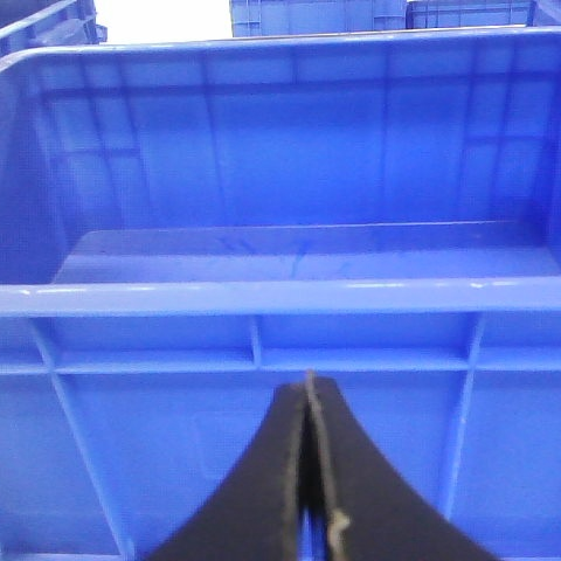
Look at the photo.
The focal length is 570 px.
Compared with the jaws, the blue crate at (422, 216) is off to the right.
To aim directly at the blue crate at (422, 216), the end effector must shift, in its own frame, down.
